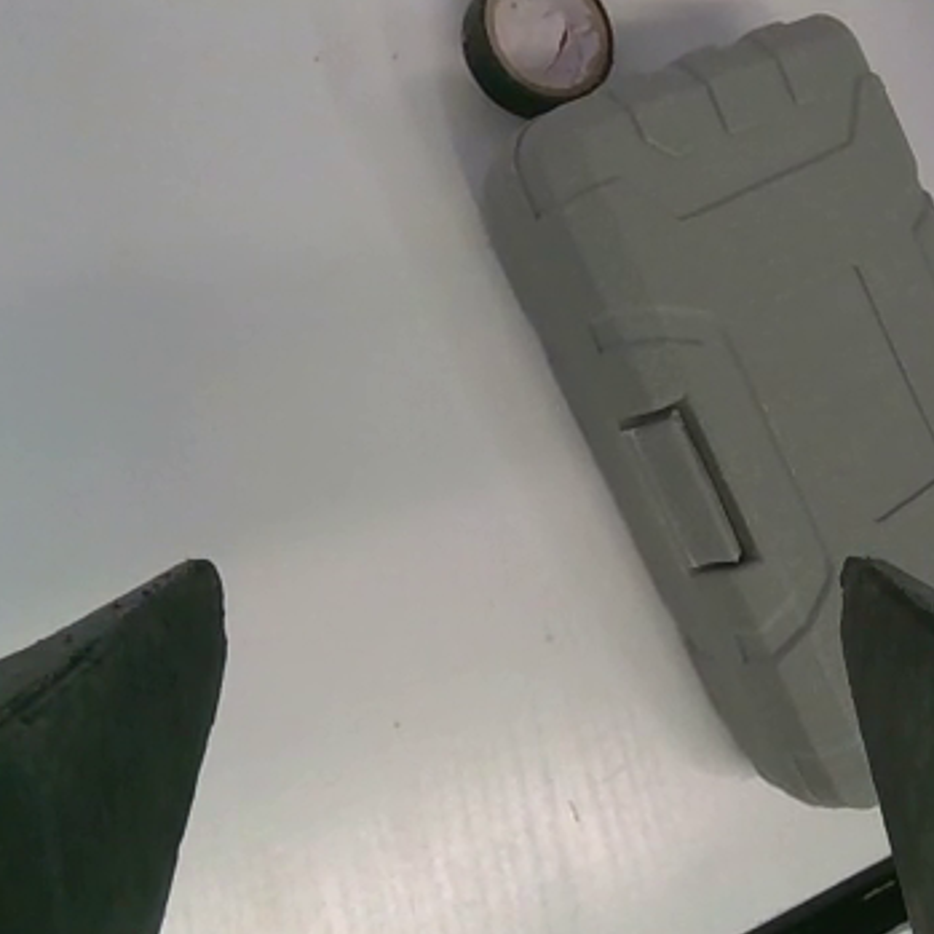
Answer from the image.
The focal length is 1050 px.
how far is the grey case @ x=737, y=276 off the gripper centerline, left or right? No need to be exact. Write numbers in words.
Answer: right: five centimetres
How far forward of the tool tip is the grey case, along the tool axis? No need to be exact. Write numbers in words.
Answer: twelve centimetres
